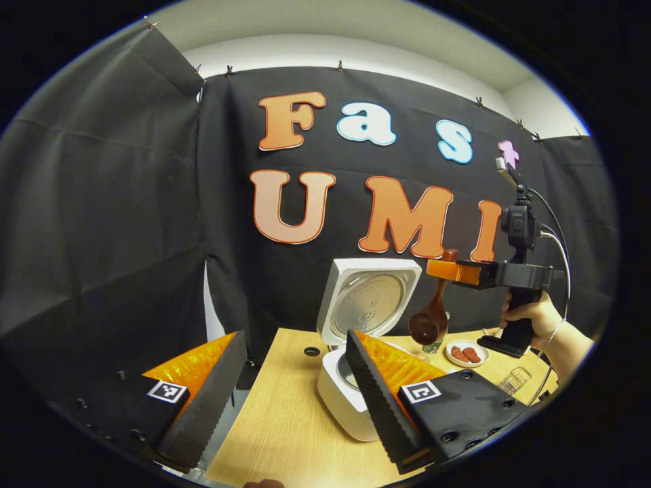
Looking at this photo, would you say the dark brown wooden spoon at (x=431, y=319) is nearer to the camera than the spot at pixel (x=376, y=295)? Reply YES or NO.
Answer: YES
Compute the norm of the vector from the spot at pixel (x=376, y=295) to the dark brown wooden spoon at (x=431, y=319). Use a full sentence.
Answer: The segment joining the spot at pixel (x=376, y=295) and the dark brown wooden spoon at (x=431, y=319) has a length of 0.15m.
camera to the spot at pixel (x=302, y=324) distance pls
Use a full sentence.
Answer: The camera is separated from the spot at pixel (x=302, y=324) by 0.88m.
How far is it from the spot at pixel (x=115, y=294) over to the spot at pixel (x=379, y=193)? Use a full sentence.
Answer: The segment joining the spot at pixel (x=115, y=294) and the spot at pixel (x=379, y=193) has a length of 0.89m.
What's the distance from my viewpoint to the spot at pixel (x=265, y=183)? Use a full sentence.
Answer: The picture puts the spot at pixel (x=265, y=183) at a depth of 0.77m.
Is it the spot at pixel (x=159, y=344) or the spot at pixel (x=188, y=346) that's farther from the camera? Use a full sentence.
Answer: Measured from the camera, the farther of the spot at pixel (x=159, y=344) and the spot at pixel (x=188, y=346) is the spot at pixel (x=188, y=346).
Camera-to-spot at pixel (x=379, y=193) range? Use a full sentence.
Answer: Relative to the camera, the spot at pixel (x=379, y=193) sits at a depth of 0.75m.
